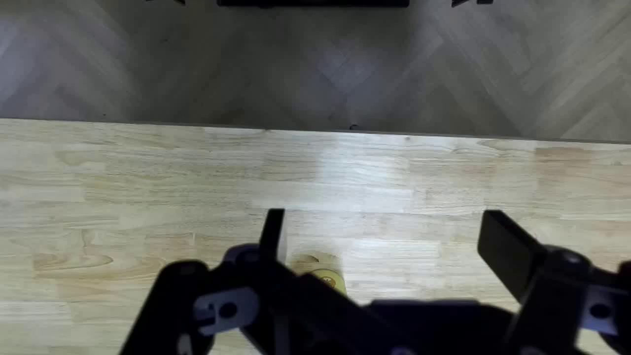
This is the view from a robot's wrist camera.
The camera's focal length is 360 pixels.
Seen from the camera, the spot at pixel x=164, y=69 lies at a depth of 4 feet.
